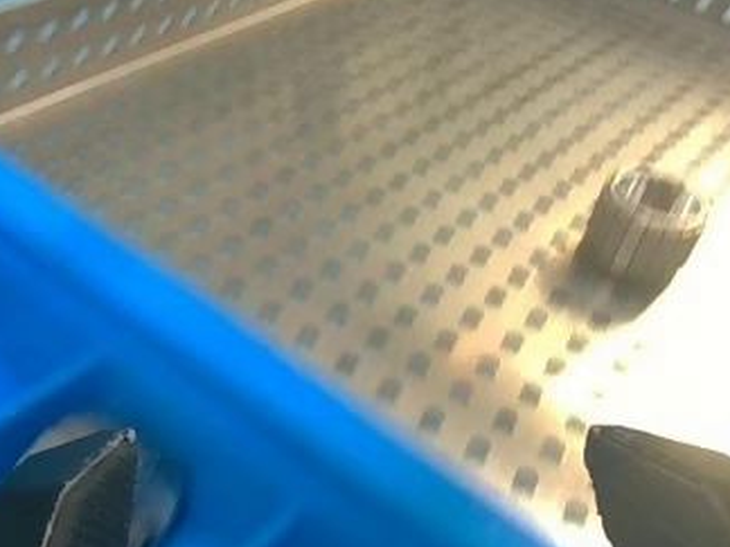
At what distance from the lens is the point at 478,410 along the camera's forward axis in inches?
9.72

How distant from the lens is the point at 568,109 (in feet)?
1.294

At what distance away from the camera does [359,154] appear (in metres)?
0.340

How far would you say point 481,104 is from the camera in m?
0.386

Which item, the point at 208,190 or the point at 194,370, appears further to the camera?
the point at 208,190

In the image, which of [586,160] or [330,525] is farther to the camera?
[586,160]

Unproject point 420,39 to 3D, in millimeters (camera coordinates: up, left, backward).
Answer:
(106, -24, -424)

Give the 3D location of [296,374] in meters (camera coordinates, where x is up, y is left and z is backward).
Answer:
(-0.019, 0.012, -0.160)

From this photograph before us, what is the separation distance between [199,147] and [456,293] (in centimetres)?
11.2

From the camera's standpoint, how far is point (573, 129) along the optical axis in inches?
15.02

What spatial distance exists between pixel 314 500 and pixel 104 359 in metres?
0.049

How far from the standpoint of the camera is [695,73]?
44.1 cm

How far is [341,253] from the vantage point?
292 mm

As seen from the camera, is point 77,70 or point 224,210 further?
point 77,70

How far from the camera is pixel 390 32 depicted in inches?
16.75

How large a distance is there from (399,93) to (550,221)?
0.311 feet
